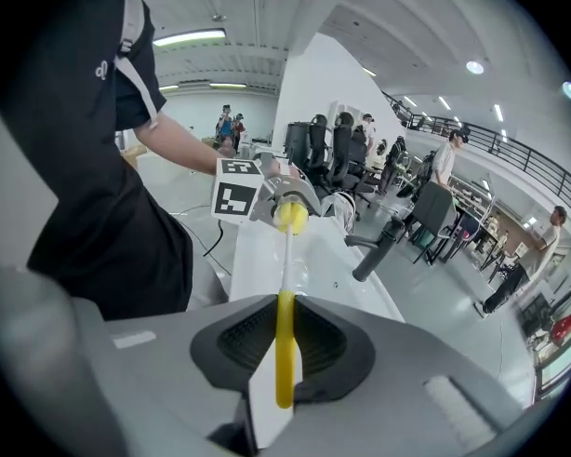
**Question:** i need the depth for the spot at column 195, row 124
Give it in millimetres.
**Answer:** 3457 mm

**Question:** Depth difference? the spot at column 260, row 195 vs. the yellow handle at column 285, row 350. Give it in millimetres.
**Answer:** 124 mm

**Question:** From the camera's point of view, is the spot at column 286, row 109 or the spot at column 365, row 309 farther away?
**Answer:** the spot at column 286, row 109

